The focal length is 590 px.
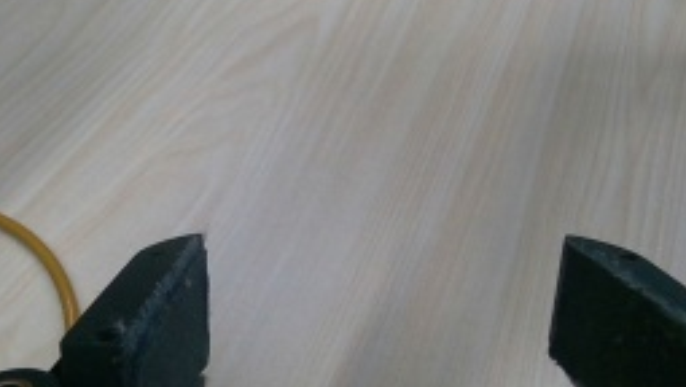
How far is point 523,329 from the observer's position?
0.20m

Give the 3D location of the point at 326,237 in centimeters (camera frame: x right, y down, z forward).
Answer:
(-0.6, 1.8, 22.6)

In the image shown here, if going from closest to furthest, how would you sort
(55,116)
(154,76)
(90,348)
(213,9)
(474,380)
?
1. (90,348)
2. (474,380)
3. (55,116)
4. (154,76)
5. (213,9)

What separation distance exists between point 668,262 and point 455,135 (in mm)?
100

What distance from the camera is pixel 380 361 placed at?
0.637 feet

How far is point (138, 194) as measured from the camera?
23.5cm

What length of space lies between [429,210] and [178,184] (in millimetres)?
103

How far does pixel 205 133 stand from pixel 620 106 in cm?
19.5

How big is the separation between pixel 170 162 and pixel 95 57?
0.08 m

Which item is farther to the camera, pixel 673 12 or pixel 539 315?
pixel 673 12

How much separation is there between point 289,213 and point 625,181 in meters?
0.14

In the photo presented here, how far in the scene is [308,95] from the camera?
27.9 centimetres

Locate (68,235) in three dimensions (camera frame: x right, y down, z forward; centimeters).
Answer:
(-10.5, 1.6, 22.1)

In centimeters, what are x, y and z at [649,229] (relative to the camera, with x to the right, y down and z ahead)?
(12.4, 1.5, 23.7)

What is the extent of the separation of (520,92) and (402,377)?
0.16 meters

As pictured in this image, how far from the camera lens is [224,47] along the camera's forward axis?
30.0 cm

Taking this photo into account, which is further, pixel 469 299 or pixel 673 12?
pixel 673 12

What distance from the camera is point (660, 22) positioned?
33.1cm

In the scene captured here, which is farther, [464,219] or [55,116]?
[55,116]

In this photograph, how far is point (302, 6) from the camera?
12.84 inches

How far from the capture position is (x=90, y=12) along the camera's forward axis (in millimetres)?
314

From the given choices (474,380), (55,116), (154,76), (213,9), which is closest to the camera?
(474,380)

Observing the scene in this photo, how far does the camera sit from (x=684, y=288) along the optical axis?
3.18 inches
